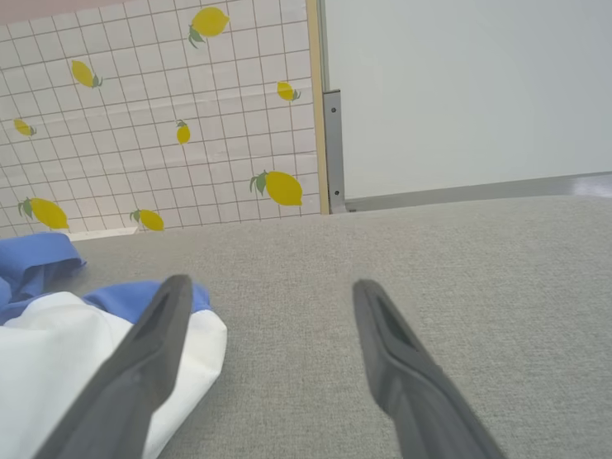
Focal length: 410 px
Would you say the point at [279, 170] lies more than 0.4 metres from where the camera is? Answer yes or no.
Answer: yes
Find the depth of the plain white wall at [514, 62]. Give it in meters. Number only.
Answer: 0.960
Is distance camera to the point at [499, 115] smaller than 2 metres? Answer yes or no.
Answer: yes
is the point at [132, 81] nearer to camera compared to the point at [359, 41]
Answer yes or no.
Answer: yes
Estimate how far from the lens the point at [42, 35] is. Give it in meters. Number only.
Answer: 0.732
